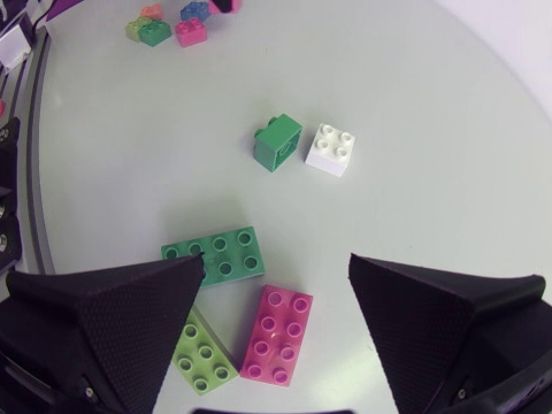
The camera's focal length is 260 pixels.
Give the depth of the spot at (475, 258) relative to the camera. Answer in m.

0.195

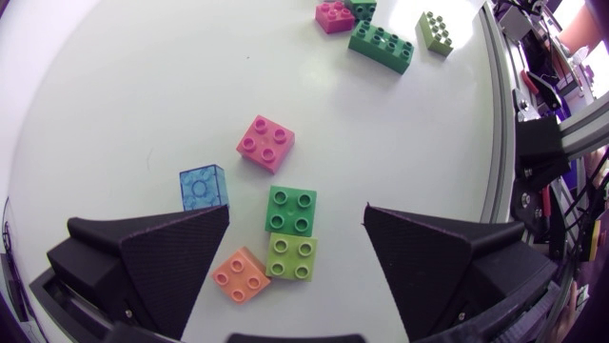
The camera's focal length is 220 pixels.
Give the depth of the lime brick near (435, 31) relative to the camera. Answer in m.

0.189

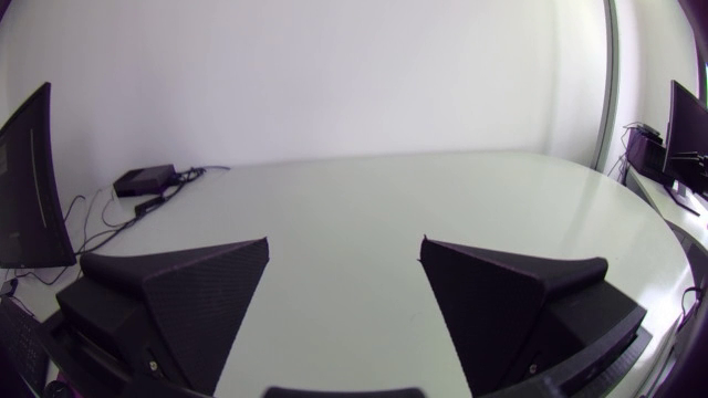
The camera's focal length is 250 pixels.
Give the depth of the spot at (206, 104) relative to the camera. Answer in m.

0.671

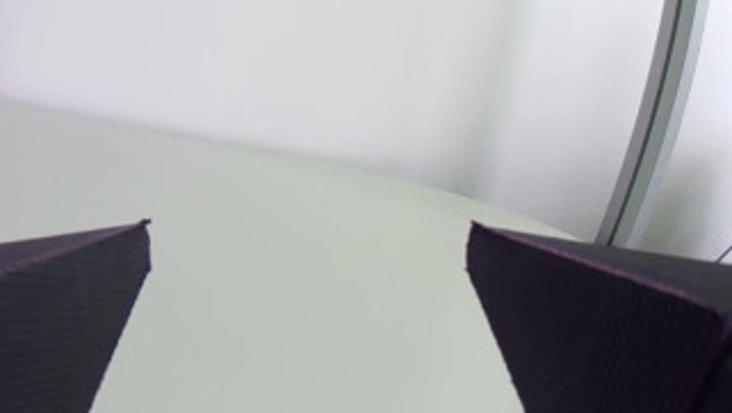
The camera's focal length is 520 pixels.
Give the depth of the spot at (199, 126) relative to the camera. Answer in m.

0.759

